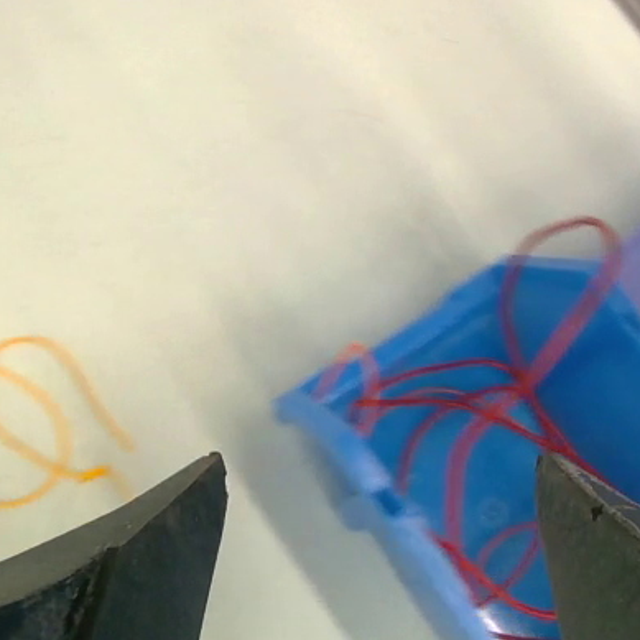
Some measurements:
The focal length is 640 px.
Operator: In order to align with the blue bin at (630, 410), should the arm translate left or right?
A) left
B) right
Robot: B
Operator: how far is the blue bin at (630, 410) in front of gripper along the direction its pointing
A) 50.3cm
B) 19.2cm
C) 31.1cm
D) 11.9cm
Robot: D
